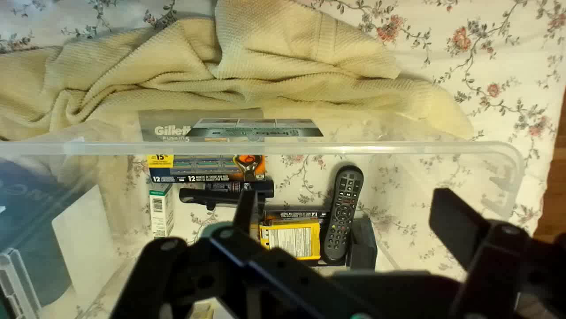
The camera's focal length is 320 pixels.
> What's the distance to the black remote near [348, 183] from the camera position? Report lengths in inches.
about 22.4 inches
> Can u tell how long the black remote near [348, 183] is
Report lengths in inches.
about 7.3 inches
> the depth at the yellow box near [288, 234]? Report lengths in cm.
about 59.5 centimetres
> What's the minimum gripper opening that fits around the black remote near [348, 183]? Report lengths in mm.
about 42 millimetres
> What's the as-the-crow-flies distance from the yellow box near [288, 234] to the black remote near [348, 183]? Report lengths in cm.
about 14.5 centimetres
